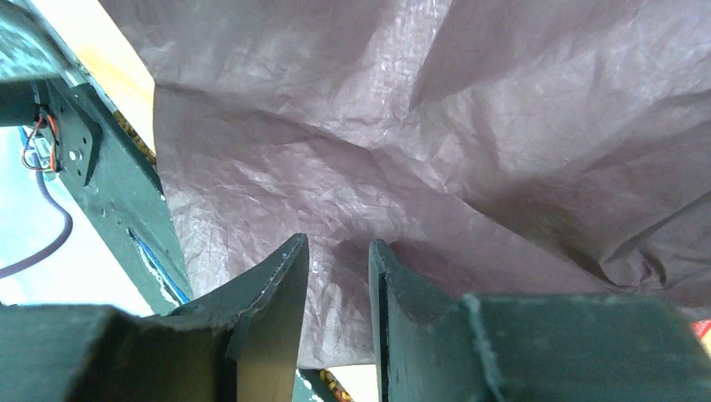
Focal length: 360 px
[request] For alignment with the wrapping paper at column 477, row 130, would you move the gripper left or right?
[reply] right
